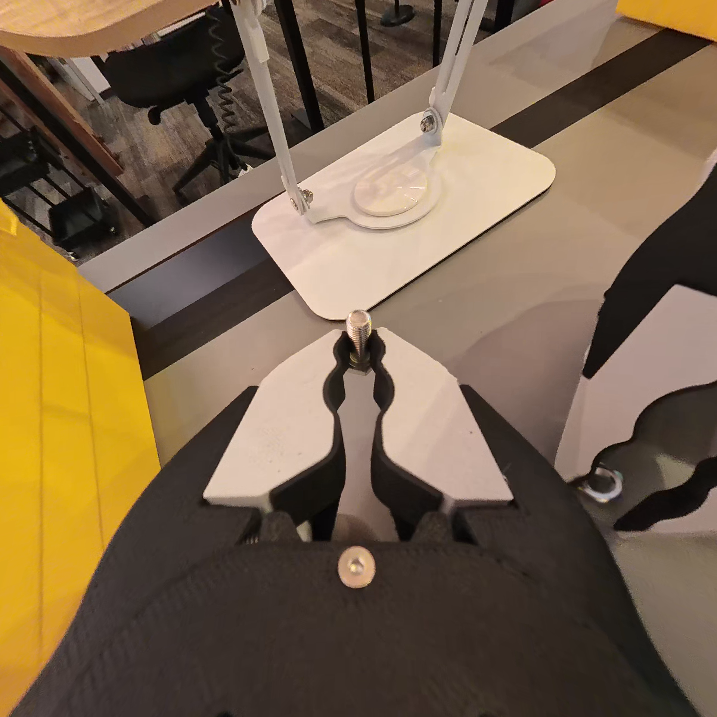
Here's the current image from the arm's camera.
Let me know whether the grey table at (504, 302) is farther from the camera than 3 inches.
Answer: Yes.
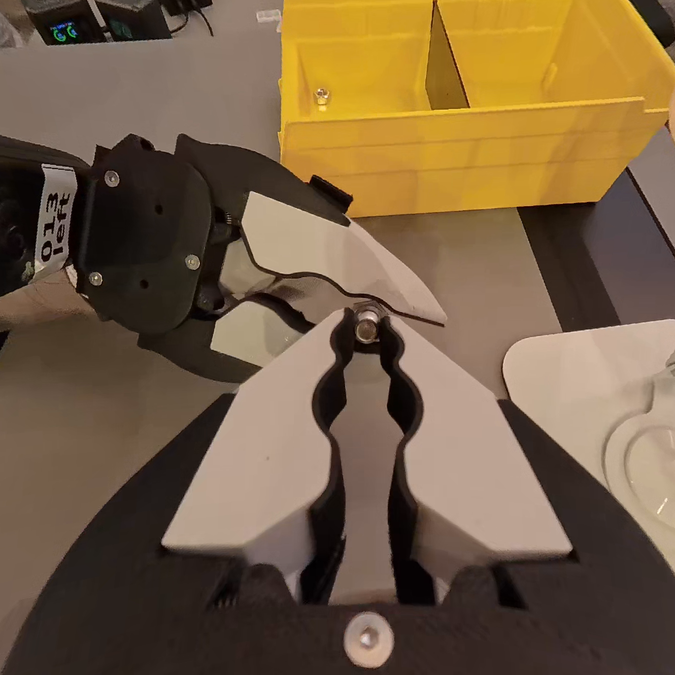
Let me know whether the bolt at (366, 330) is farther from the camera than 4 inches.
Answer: Yes.
